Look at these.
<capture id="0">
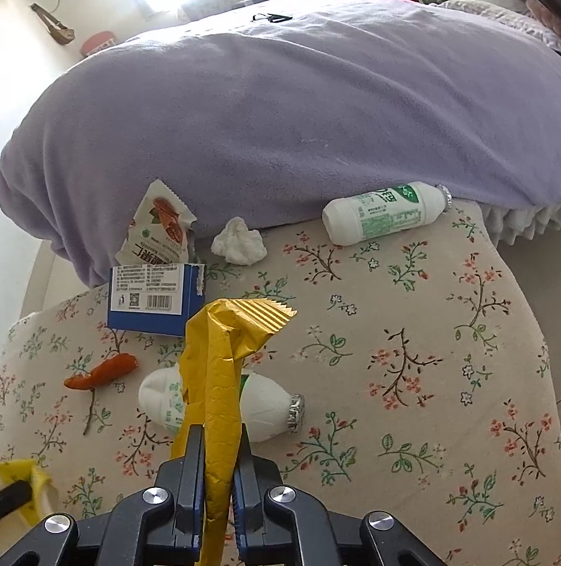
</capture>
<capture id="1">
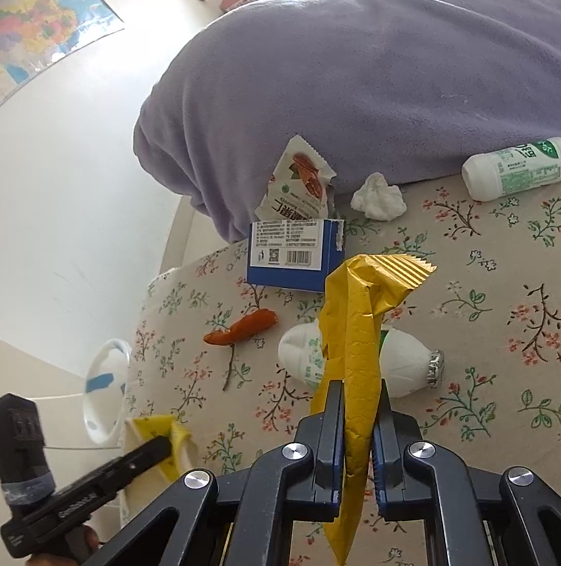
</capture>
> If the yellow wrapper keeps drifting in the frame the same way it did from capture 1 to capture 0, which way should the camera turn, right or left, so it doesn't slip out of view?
left
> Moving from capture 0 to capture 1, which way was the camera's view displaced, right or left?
left
